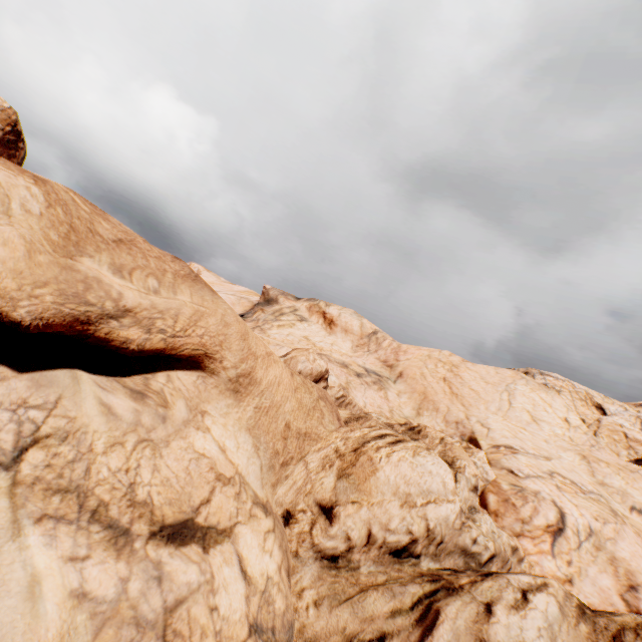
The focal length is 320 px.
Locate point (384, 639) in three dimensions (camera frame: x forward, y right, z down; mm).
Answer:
(6484, 1287, 6434)

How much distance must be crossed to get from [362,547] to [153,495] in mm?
5360

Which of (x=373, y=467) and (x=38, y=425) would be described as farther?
(x=373, y=467)

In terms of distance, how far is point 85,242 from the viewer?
7.33 meters

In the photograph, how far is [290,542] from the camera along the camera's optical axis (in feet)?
28.0

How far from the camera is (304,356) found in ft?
48.2

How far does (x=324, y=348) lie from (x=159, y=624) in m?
23.8

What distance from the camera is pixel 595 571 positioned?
40.8 ft

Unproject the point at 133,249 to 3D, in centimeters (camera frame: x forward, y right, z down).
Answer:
(837, -488, -187)

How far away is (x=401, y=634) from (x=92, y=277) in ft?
32.1

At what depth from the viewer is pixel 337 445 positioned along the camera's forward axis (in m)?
10.6

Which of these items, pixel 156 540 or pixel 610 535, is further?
pixel 610 535

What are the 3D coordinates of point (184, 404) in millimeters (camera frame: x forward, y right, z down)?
(8008, -3416, 2090)

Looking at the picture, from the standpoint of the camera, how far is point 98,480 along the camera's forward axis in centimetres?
586

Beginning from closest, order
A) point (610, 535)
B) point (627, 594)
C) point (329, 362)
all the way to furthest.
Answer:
point (627, 594)
point (610, 535)
point (329, 362)

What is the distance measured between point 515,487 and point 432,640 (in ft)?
37.2

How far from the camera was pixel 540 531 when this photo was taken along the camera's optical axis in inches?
523

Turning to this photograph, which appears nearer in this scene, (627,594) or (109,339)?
(109,339)

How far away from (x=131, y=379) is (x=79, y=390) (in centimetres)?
100

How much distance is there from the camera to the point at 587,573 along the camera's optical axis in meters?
12.5

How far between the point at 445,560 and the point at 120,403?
884 cm

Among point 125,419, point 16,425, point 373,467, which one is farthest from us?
point 373,467

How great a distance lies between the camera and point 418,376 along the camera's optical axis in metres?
25.0
